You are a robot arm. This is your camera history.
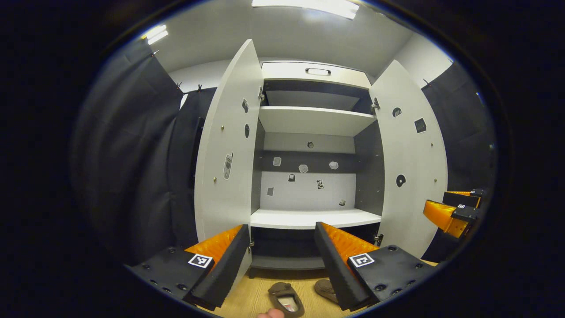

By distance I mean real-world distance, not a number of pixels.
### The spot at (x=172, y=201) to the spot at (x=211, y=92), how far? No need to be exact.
Roughly 120 cm.

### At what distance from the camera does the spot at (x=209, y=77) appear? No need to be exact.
Roughly 124 cm.

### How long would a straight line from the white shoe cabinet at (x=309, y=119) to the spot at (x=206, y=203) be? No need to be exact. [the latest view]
Roughly 56 cm.

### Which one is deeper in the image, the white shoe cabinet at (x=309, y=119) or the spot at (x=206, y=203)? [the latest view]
The white shoe cabinet at (x=309, y=119).

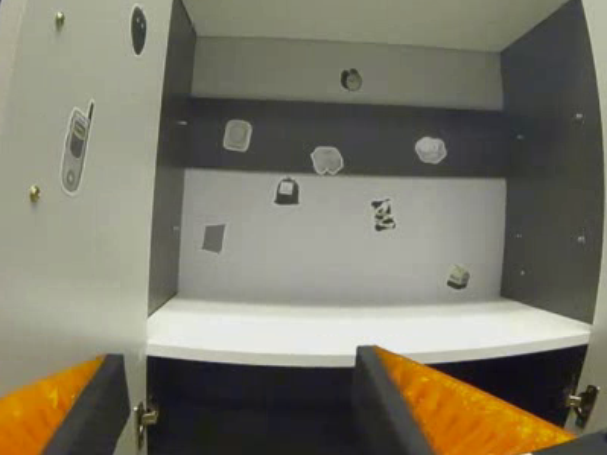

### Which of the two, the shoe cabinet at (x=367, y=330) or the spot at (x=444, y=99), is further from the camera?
The spot at (x=444, y=99).

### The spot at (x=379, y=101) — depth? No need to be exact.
Roughly 74 cm.

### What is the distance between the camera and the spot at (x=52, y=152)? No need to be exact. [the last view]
Roughly 24 cm.

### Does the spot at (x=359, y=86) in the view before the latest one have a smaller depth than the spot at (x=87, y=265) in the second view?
No.

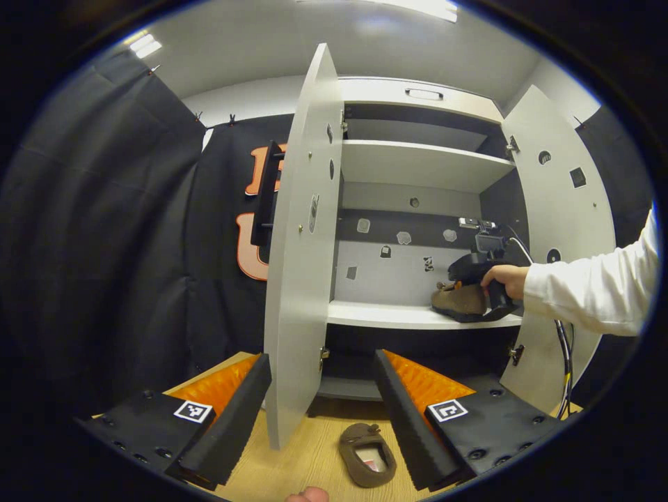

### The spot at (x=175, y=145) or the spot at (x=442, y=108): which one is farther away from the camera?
The spot at (x=175, y=145).

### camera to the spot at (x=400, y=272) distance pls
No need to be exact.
Roughly 73 cm.

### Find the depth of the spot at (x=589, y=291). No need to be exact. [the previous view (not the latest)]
Roughly 52 cm.

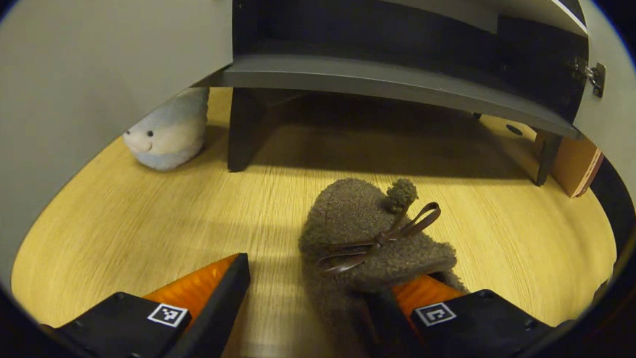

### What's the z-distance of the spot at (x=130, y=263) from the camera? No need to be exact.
Roughly 15 cm.

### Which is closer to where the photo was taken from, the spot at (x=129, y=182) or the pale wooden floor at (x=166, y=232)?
The pale wooden floor at (x=166, y=232).

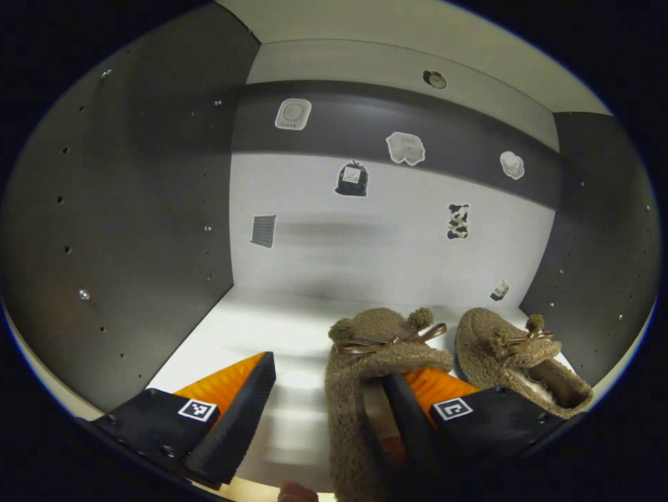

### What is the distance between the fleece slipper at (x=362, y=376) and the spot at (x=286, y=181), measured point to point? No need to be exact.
Roughly 25 cm.

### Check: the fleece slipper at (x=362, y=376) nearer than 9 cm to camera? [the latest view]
No.

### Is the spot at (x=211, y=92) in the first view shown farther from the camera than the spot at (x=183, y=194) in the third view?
Yes.

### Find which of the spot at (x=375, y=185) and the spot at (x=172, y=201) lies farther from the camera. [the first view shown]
The spot at (x=172, y=201).

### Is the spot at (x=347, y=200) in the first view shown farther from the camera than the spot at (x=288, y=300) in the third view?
Yes.

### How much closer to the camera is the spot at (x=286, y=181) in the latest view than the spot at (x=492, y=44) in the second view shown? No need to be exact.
45 cm.

